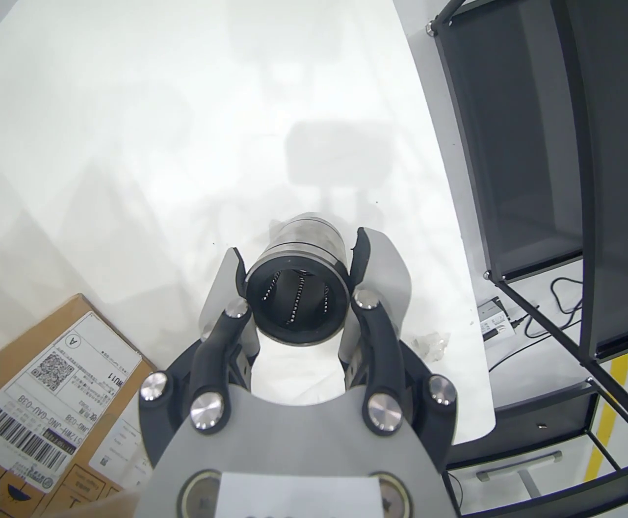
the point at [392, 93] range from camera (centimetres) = 14
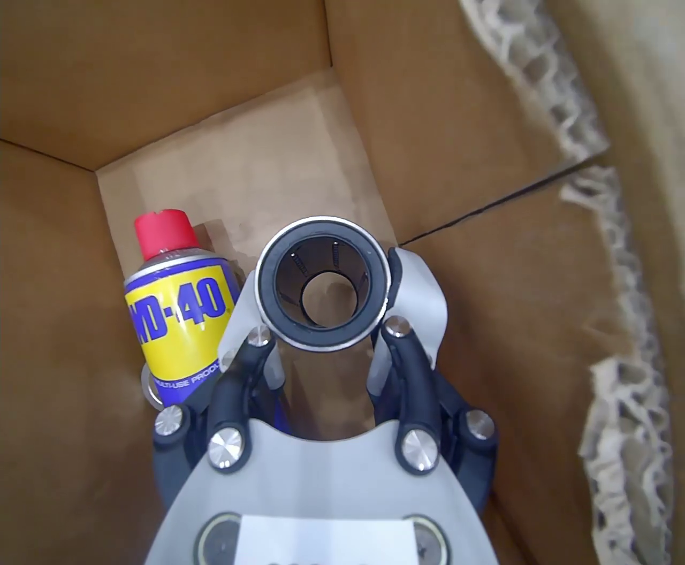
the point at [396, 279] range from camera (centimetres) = 9
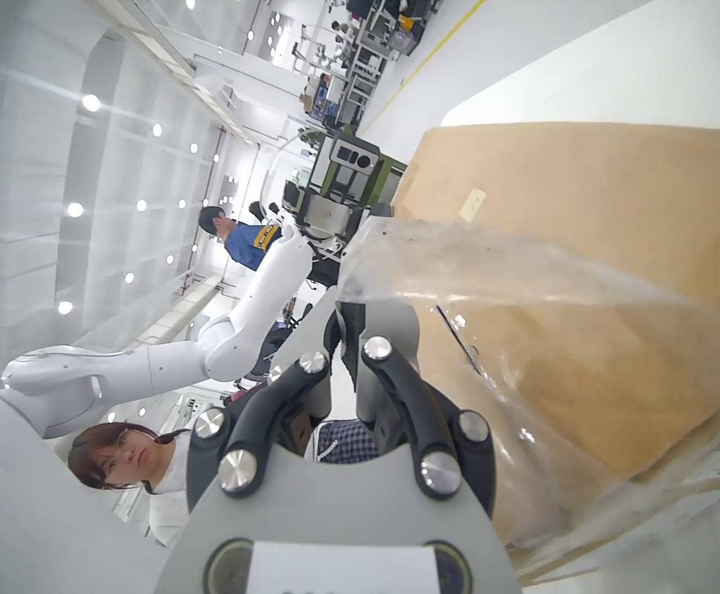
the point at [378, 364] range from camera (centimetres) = 8
